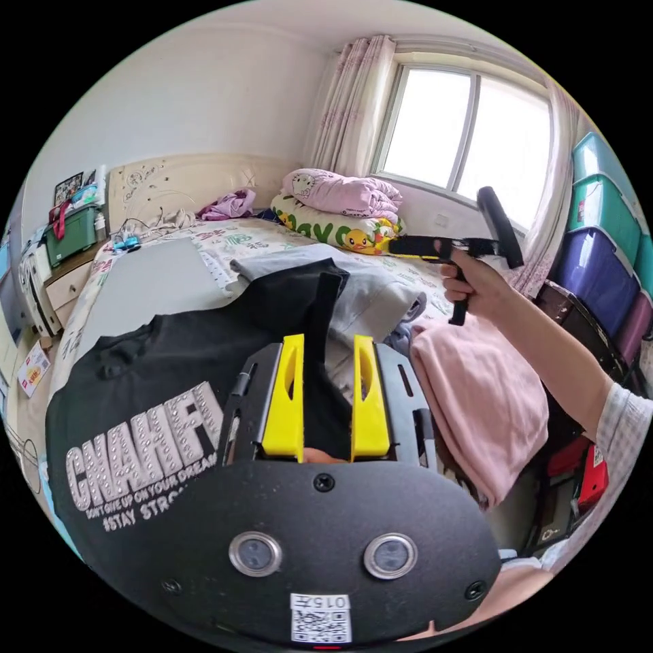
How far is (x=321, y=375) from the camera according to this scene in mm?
302

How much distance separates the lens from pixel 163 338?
31.0 cm

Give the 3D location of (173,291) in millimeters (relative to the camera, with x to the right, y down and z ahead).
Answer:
(-459, -119, 447)

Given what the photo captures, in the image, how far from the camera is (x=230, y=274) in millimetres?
575

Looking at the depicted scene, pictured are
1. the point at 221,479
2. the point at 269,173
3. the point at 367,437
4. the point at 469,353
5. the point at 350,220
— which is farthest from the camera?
the point at 269,173

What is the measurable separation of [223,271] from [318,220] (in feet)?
2.538

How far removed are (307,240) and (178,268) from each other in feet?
2.484

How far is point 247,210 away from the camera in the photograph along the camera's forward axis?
1384 mm

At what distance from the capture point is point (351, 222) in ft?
3.197

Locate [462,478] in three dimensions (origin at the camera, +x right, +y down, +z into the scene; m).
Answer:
(0.223, 0.245, 0.213)

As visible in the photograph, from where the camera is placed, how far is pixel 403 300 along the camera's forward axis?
1.110 ft

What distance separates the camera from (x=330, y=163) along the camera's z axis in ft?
4.649

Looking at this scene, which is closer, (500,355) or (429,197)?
(500,355)

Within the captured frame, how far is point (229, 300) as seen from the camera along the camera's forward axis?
455 mm

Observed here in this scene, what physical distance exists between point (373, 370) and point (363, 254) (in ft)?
3.628

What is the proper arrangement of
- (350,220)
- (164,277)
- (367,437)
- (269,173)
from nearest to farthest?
1. (367,437)
2. (164,277)
3. (350,220)
4. (269,173)

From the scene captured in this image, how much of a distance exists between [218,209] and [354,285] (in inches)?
64.12

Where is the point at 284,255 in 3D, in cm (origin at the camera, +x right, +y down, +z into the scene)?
(-11.6, -19.9, 46.8)

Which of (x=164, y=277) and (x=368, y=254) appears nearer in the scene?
(x=164, y=277)

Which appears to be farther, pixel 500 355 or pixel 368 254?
pixel 368 254

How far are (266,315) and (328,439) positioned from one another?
0.259 m

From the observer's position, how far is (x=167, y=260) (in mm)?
604
